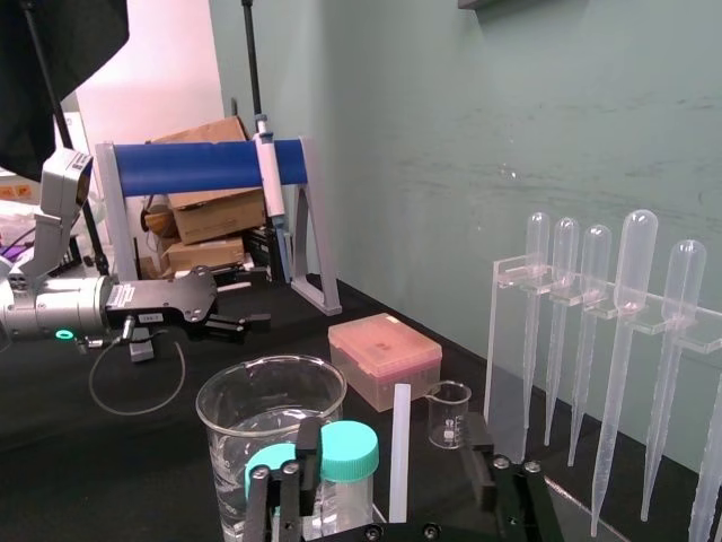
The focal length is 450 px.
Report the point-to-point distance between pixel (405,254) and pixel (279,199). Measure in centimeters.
58.0 cm.
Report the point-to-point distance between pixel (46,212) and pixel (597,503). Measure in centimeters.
43.2 cm.
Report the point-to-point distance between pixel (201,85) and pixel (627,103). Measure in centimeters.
249.6 cm.
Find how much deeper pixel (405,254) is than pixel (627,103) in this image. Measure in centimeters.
57.1 cm.
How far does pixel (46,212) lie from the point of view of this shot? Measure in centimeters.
33.4 cm.
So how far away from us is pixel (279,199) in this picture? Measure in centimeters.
65.0 cm.
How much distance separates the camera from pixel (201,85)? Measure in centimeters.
254.7 cm.
